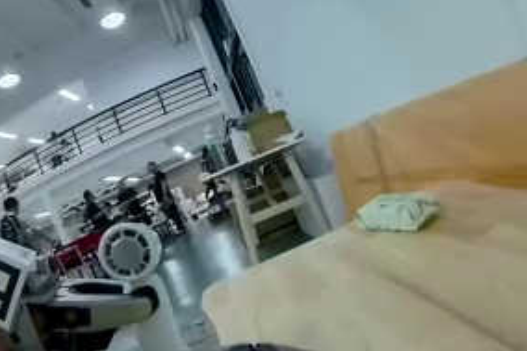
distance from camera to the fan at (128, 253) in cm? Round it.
26 cm

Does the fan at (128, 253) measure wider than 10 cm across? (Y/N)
N

